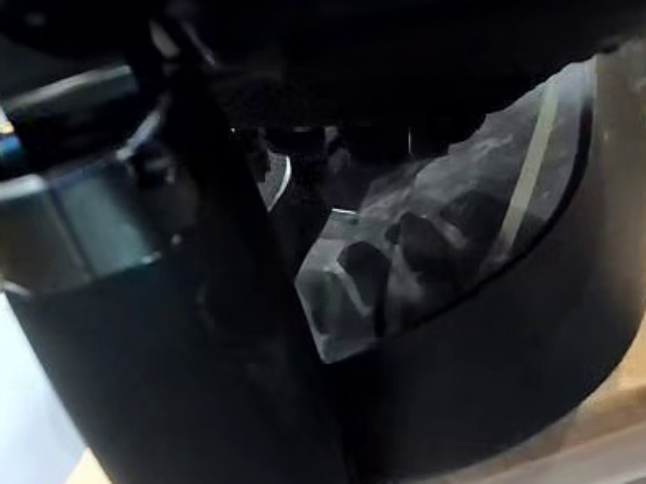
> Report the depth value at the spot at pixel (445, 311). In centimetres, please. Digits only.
7.9
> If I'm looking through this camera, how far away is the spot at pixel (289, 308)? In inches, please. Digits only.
2.7
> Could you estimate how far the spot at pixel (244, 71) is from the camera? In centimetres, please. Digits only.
5.9
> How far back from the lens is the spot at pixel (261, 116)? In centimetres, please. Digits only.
6.6
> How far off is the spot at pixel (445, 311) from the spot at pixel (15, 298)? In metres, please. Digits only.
0.060
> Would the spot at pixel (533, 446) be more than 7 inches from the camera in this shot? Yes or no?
No
